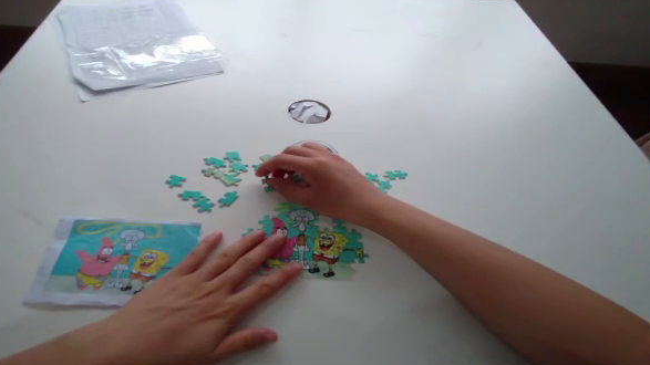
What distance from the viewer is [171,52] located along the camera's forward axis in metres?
0.498

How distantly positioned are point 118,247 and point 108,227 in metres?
0.031

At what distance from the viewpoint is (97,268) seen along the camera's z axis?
0.316 metres

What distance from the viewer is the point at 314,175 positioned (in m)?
0.345

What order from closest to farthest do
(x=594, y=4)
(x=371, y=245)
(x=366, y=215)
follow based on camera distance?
(x=366, y=215)
(x=371, y=245)
(x=594, y=4)

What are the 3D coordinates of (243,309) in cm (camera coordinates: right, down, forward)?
(-7.2, 14.7, 30.5)

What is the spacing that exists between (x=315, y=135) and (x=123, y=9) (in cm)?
49.4

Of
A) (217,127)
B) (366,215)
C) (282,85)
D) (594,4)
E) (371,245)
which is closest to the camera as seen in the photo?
(366,215)

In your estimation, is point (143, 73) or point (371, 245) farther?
point (143, 73)

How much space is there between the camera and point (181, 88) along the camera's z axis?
468mm

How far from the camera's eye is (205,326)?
27.9cm

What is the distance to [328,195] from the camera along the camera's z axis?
0.348m

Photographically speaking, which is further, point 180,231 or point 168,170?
point 168,170

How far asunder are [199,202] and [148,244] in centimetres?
7.7

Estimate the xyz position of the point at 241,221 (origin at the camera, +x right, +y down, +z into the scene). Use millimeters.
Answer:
(-91, 56, 371)

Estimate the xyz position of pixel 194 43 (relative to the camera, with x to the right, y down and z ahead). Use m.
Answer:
(-0.212, -0.305, 0.522)

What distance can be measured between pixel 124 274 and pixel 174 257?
51 mm

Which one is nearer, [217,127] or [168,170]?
[168,170]

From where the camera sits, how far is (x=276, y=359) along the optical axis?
0.989 ft

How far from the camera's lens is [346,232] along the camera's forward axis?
0.386 metres

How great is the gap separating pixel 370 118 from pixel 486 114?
0.181 meters

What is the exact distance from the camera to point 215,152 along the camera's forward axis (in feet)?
1.362

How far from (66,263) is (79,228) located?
0.046 metres
